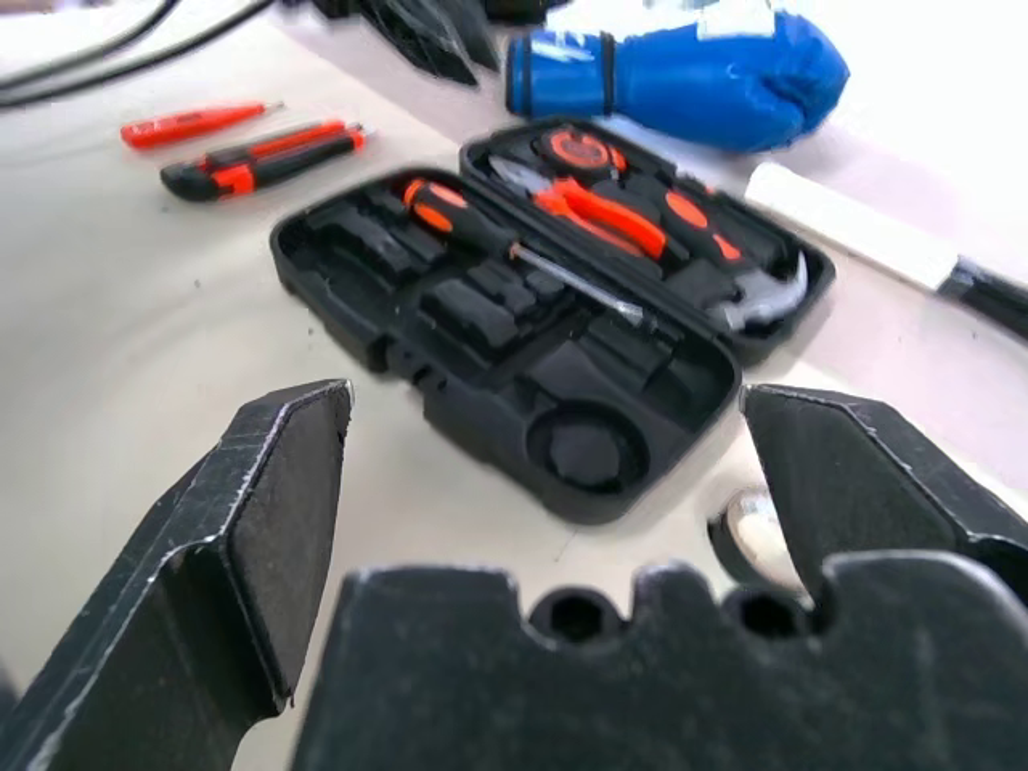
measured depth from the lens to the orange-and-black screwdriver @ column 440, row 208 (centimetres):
37.7
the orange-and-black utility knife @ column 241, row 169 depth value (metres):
0.391
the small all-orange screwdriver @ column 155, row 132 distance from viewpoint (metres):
0.403
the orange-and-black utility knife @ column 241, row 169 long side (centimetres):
14.1
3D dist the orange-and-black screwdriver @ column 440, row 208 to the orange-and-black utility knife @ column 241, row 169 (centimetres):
12.9
